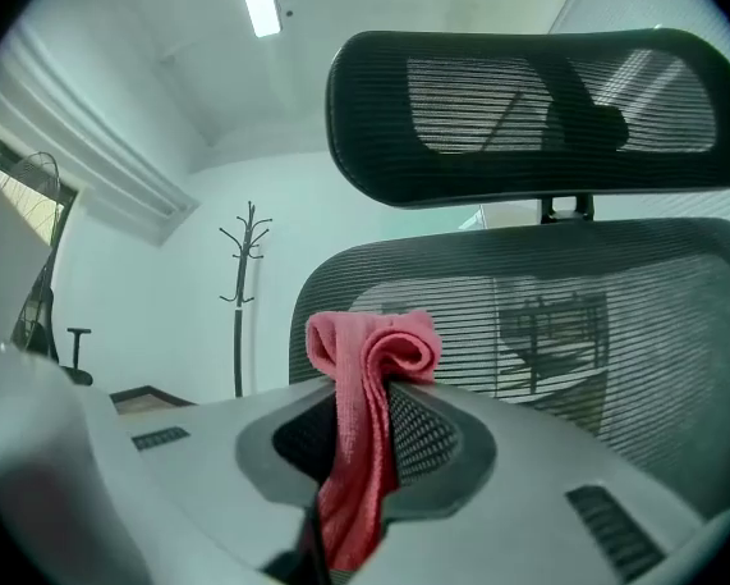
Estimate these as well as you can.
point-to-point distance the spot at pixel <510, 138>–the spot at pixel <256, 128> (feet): 9.7
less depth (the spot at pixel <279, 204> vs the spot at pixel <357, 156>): spot at pixel <357, 156>
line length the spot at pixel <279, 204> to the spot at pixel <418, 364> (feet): 5.8
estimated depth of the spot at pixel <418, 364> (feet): 0.3
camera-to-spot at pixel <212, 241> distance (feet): 4.7
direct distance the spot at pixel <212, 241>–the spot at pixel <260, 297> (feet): 2.5
